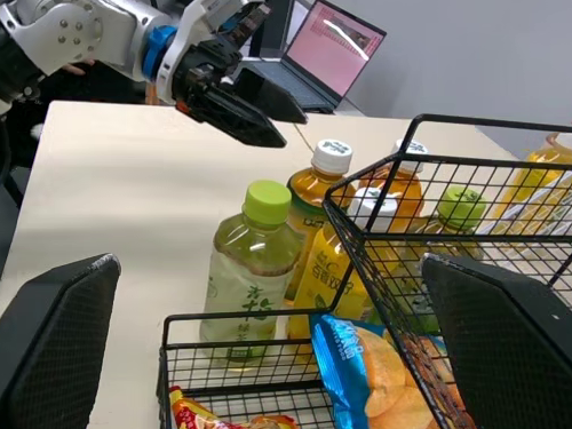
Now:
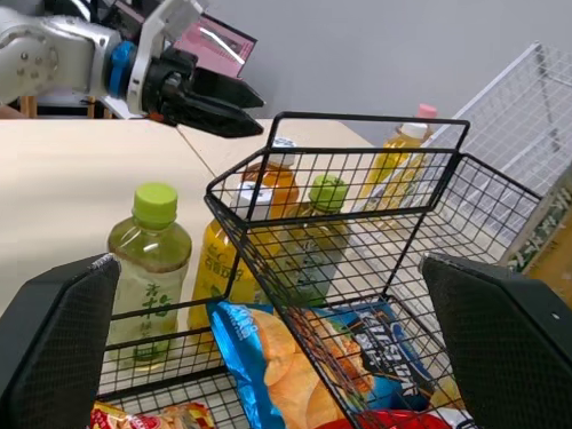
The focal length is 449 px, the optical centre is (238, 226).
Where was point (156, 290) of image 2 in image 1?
[257, 292]
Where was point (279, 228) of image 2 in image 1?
[402, 243]
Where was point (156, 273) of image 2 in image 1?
[260, 276]
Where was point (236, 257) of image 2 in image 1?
[348, 269]
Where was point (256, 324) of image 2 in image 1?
[362, 345]
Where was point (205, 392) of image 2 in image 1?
[297, 406]
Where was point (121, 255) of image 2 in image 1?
[226, 253]
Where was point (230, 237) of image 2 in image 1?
[346, 247]
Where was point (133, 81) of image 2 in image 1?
moved
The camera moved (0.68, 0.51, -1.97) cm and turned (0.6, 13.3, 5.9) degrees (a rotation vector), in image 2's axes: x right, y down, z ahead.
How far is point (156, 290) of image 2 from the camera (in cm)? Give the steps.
Match in image 1: (257, 292)
Lens distortion: small
Without the rotation = (257, 292) rotated by (-0.6, -13.3, -5.9) degrees = (159, 301)
Parallax in y = 301 - 290 = 11 px
Pixels from centre = 301 - 226 = 75 px
Depth = (focal length * move down - pixels from centre * move ahead) / parallax = (449 * 0.51 - 75 * (-1.97)) / 11 = (228.99 - (-147.75)) / 11 = 376.74 / 11 = 34.2 cm
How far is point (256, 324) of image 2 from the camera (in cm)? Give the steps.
Match in image 1: (362, 345)
Lens distortion: small
Without the rotation = (362, 345) rotated by (-0.6, -13.3, -5.9) degrees = (266, 338)
Parallax in y = 338 - 324 = 14 px
Pixels from centre = 338 - 226 = 112 px
Depth = (focal length * move down - pixels from centre * move ahead) / parallax = (449 * 0.51 - 112 * (-1.97)) / 14 = (228.99 - (-220.64)) / 14 = 449.63 / 14 = 32.1 cm
